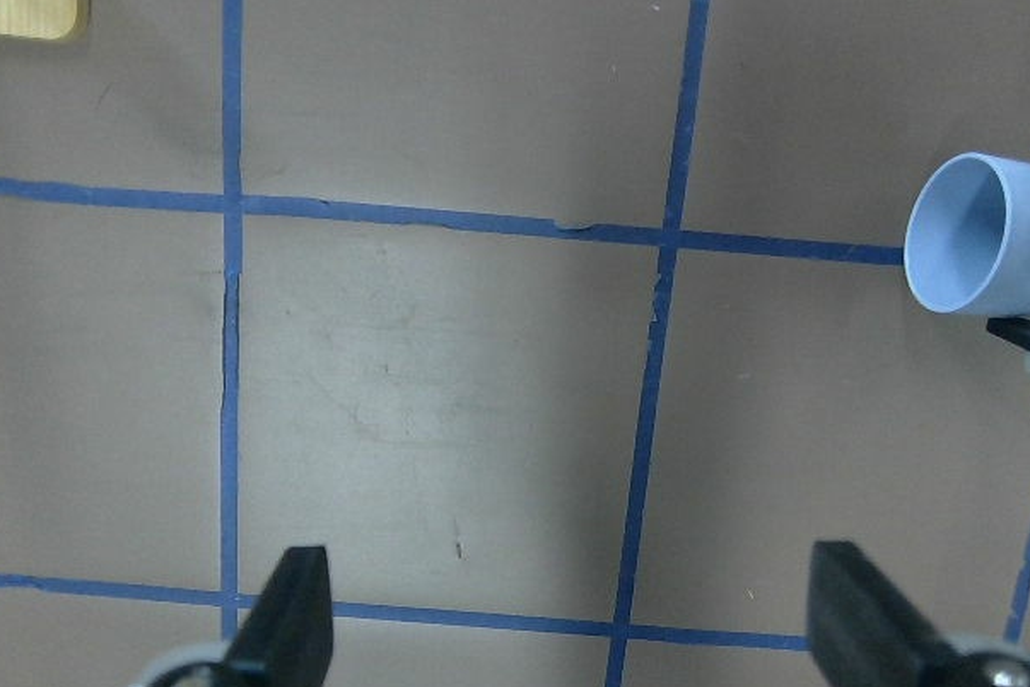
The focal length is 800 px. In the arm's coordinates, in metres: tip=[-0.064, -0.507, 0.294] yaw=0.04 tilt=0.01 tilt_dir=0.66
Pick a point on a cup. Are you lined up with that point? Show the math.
Cup: pixel (972, 250)
Spot straight below the gripper: (537, 331)
Gap right in the picture: about 0.231 m
Gap up in the picture: about 0.042 m
Picture right, in the arm's axes = (cos(yaw), sin(yaw)) = (cos(0.04), sin(0.04)) = (0.999, 0.040)
Picture up, in the arm's axes = (-sin(yaw), cos(yaw)) = (-0.040, 0.999)
Move = gap right * picture right + gap up * picture up = 0.231 * (0.999, 0.040) + 0.042 * (-0.040, 0.999) = (0.229, 0.051) m
New position = tip + move = (-0.064, -0.507) + (0.229, 0.051) = (0.165, -0.456) m
Distance to move = sqrt(0.229^2 + 0.051^2) = 0.235 m
Lined up (within 0.02 m)? 0.235 >= 0.02, so no
